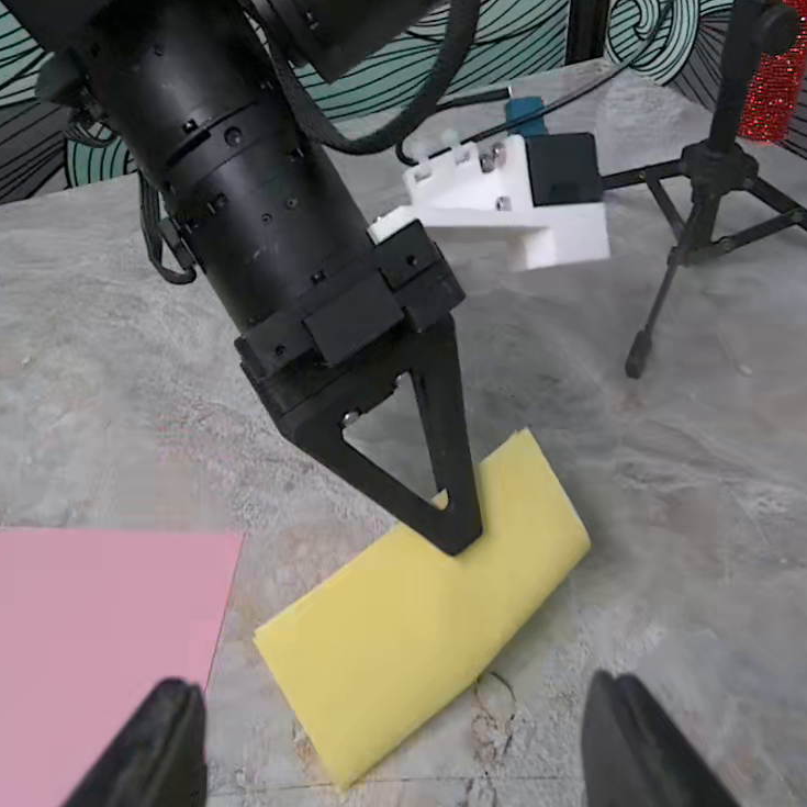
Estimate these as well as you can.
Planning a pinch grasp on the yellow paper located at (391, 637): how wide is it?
It measures about 57 millimeters.
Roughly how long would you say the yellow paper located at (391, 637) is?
Looks like 119 millimeters.
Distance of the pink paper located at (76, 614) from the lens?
306 millimeters.
